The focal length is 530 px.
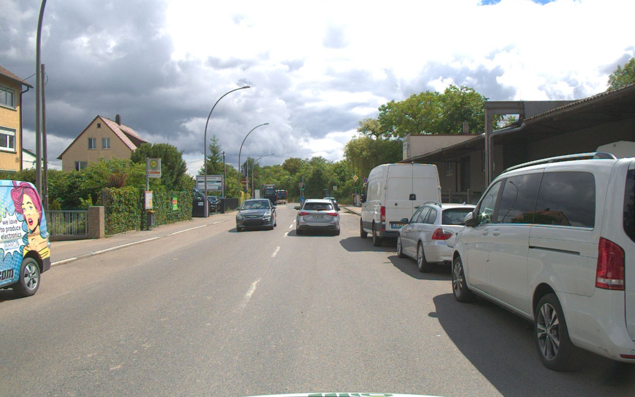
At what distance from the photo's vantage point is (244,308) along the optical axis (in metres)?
7.34

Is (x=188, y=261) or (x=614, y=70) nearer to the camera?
(x=188, y=261)

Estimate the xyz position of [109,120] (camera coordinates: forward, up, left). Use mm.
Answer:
(69171, 9233, 27612)

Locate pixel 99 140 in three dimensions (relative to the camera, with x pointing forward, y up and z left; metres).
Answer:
(66.35, 6.54, 27.78)

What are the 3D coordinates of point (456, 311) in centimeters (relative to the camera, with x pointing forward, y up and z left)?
(725, -150, -182)

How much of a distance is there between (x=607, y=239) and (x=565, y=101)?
17.2m

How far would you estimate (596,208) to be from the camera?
14.3 ft

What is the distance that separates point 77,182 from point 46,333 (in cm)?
2401

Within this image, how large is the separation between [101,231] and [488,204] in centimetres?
1786

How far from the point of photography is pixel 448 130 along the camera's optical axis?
69.4m

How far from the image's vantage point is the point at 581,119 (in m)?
22.1

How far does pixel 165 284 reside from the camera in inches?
372

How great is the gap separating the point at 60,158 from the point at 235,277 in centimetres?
6369

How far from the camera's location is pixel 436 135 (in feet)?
206

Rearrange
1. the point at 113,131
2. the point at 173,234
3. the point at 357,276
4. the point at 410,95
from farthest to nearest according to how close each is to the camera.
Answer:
the point at 410,95 → the point at 113,131 → the point at 173,234 → the point at 357,276

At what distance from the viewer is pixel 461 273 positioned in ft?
26.9

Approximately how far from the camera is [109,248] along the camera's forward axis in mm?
17033

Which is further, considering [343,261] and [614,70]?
[614,70]

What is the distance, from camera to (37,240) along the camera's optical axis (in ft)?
29.6

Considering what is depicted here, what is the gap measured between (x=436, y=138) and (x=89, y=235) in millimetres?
47903

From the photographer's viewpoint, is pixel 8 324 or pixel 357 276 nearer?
pixel 8 324

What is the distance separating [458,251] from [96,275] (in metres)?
7.22

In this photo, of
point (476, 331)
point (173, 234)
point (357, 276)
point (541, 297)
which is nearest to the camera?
point (541, 297)
